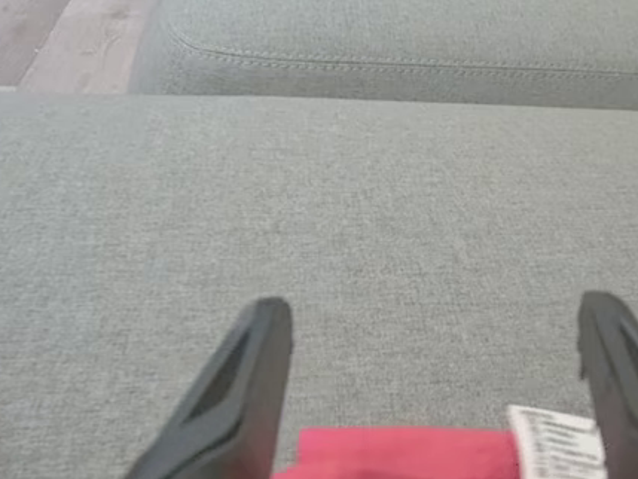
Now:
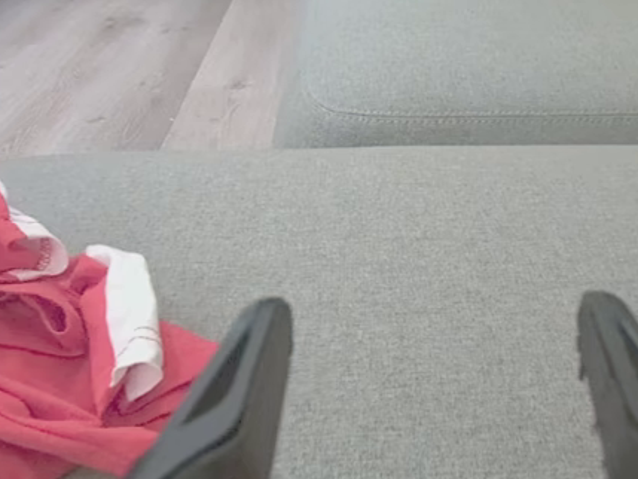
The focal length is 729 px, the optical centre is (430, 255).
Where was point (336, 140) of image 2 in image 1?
[199, 85]
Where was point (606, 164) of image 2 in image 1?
[525, 132]
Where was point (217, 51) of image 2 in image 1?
out of view
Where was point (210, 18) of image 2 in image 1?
out of view
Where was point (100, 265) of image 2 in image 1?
out of view
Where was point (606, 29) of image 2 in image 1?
out of view
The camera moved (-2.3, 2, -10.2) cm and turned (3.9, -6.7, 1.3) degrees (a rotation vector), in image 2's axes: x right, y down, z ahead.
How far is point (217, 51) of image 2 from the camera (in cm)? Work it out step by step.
In image 1: out of view, so can't triangulate
Estimated depth ~ 177.7 cm
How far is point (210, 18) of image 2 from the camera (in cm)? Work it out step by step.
In image 1: out of view, so can't triangulate
Estimated depth ~ 199.1 cm
